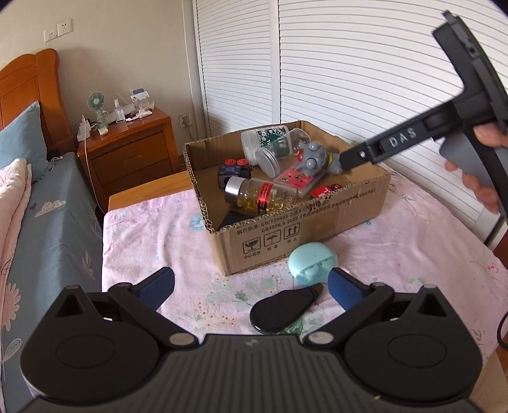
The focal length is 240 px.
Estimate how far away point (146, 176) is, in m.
1.103
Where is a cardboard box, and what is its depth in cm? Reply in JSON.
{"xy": [317, 222], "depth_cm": 27.1}
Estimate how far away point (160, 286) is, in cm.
11.5
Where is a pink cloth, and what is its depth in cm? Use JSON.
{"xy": [152, 241], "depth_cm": 32.1}
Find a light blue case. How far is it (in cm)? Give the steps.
Position in the image: (313, 262)
Endpoints: (309, 242), (316, 283)
Apparent size = sqrt((316 - 309)**2 + (283 - 242)**2) = 42 px
Physical size ~ 4.9 cm
Depth = focal length * physical size / apparent size = 240 * 4.9 / 42 = 28.0 cm
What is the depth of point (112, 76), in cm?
100.8
